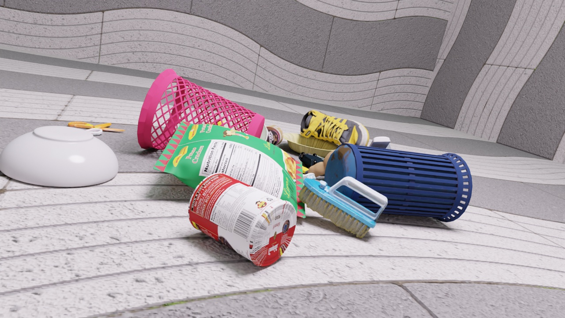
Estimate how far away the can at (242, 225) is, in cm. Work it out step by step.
Edges: (192, 193), (289, 242)
Physical span across the line of sight ≈ 14.2 cm
Span in pixels = √((289 − 192)² + (242 − 193)²) = 109 px
Focal length ≈ 410 px
Depth = focal length × physical span ÷ span in pixels = 410 × 14.2 ÷ 109 = 53.4 cm
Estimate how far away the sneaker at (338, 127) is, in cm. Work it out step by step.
Edges: (301, 121), (369, 138)
Physical span across the line of sight ≈ 20.4 cm
Span in pixels = √((369 − 301)² + (138 − 121)²) = 70 px
Depth = focal length × physical span ÷ span in pixels = 410 × 20.4 ÷ 70 = 119.5 cm
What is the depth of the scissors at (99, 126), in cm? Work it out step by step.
Edges: (67, 125), (124, 129)
Physical span across the line of sight ≈ 13.6 cm
Span in pixels = √((124 − 67)² + (129 − 125)²) = 57 px
Depth = focal length × physical span ÷ span in pixels = 410 × 13.6 ÷ 57 = 97.8 cm
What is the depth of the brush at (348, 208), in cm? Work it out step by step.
Edges: (304, 178), (376, 220)
Physical span across the line of sight ≈ 13.7 cm
Span in pixels = √((376 − 304)² + (220 − 178)²) = 83 px
Depth = focal length × physical span ÷ span in pixels = 410 × 13.7 ÷ 83 = 67.7 cm
